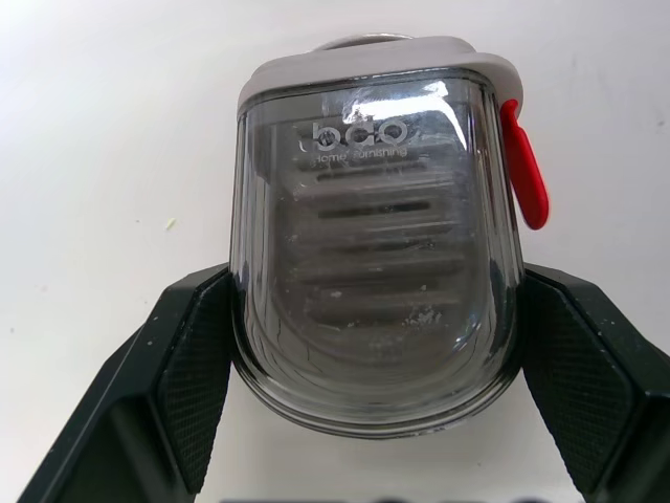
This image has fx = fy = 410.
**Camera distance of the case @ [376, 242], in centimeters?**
8.8 centimeters

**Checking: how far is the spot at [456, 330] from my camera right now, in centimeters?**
8.1 centimeters

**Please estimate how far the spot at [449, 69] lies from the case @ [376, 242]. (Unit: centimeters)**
4.3 centimeters

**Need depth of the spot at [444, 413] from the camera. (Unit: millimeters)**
81 millimeters

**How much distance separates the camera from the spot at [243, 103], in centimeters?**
10.2 centimeters

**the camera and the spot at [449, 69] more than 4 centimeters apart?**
Yes

